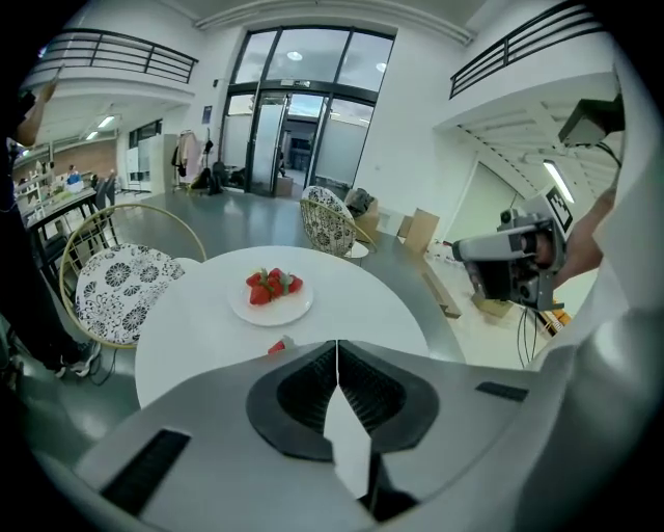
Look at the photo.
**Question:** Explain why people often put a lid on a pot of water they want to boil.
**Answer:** A lid traps heat and steam, so the water boils sooner.

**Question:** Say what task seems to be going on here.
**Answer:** Someone seems to be using a gripper to pick up or move strawberries at the table.

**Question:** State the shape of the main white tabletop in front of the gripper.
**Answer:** The tabletop is round.

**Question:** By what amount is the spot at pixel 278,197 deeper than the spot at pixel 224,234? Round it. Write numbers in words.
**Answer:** one hundred sixty-nine centimetres

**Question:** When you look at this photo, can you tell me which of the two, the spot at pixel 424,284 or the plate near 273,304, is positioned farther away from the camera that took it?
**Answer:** the spot at pixel 424,284

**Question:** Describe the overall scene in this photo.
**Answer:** A gripper camera looks out over a round white table with a plate of strawberries in a bright, high-ceilinged room. Patterned chairs with gold-coloured frames stand near the table, and tall glass doors are in the background. A person in dark clothes stands at the left, and a hand holds another device at the right.

